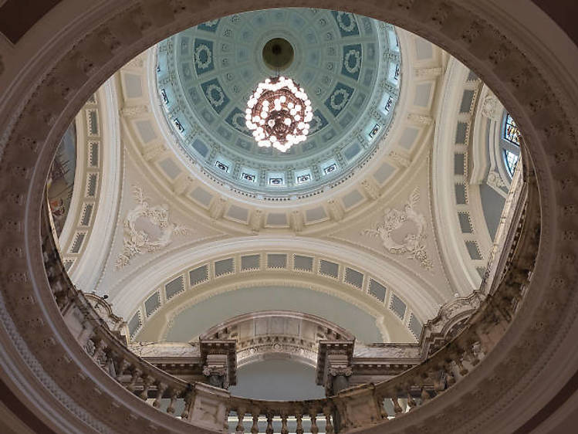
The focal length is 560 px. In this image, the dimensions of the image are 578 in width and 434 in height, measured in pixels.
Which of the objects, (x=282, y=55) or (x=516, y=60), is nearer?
(x=516, y=60)

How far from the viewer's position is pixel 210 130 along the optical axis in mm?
21002

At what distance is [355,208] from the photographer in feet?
60.5

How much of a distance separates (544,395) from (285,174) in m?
14.9

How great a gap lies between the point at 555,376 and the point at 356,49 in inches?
641

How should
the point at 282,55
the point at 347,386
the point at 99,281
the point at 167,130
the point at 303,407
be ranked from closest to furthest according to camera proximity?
the point at 303,407 → the point at 347,386 → the point at 99,281 → the point at 167,130 → the point at 282,55

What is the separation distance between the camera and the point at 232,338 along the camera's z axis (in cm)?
1185

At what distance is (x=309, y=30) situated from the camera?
70.2 feet

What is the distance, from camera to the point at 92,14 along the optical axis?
612 cm

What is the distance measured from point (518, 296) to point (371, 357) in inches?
170

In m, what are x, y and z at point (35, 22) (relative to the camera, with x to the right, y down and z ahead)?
(-2.69, -2.06, 5.91)

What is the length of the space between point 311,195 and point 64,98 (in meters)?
12.6

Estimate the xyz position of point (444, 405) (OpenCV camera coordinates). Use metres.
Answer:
(2.13, 2.57, 7.61)

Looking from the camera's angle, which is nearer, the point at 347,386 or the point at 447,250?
the point at 347,386

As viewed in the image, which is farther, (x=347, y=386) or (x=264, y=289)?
(x=264, y=289)

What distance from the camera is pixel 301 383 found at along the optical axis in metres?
15.6

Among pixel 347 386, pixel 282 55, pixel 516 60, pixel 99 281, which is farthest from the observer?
pixel 282 55

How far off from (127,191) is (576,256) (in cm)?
1293

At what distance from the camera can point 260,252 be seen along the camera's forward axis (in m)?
18.3

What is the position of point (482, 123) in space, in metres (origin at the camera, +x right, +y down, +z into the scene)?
(5.36, -2.59, 15.42)

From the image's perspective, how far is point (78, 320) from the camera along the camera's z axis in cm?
830

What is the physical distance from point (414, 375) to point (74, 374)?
501 centimetres

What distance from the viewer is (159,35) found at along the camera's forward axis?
6.99 metres
